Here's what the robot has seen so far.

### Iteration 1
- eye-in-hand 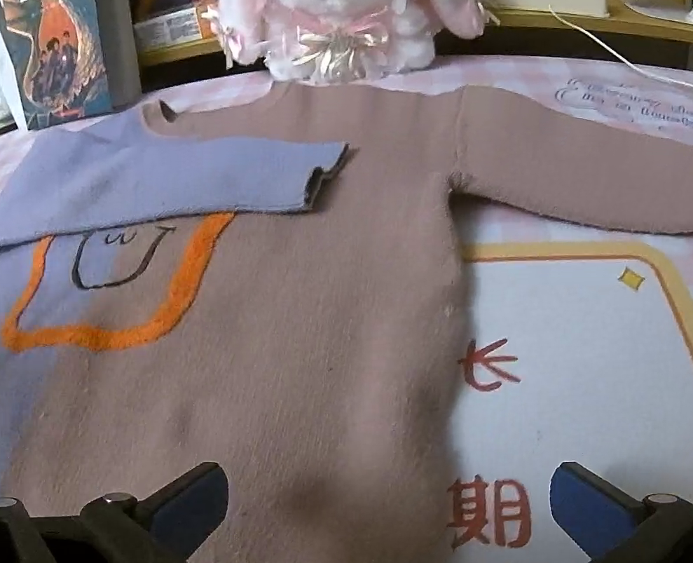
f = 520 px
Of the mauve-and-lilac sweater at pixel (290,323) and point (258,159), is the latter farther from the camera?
yes
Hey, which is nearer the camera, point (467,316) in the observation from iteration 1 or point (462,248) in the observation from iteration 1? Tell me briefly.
Point (467,316) in the observation from iteration 1 is nearer the lens.

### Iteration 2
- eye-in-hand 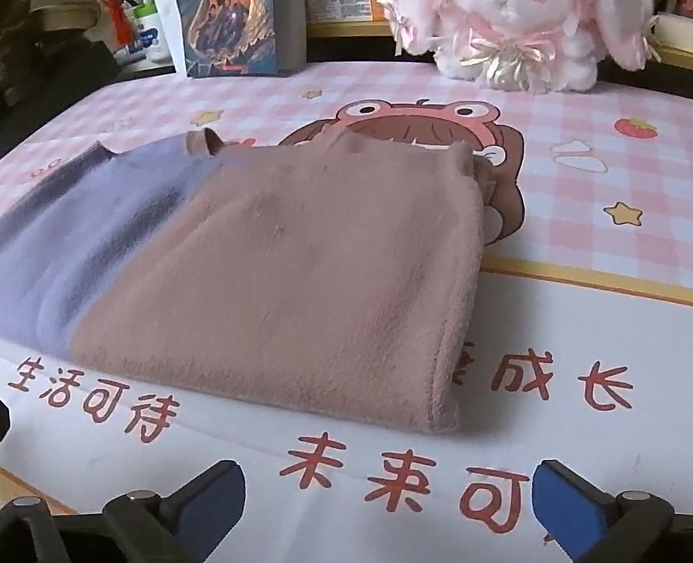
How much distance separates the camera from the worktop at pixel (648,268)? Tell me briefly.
0.255 m from the camera.
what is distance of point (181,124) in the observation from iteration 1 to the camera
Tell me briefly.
0.432 m, roughly.
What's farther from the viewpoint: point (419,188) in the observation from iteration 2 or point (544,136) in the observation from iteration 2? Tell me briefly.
Point (544,136) in the observation from iteration 2 is further away.
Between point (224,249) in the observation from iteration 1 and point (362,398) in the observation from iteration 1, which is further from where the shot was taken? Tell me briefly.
Point (224,249) in the observation from iteration 1 is the farther one.
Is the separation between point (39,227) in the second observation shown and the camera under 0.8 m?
yes
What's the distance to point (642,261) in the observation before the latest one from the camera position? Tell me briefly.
The depth is 0.235 m.
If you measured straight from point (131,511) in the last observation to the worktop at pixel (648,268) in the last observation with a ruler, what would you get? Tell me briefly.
Best guess: 0.274 m.
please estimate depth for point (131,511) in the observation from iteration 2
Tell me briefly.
Roughly 0.082 m.
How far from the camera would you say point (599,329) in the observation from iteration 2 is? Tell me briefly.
Point (599,329) in the observation from iteration 2 sits about 0.229 m away.
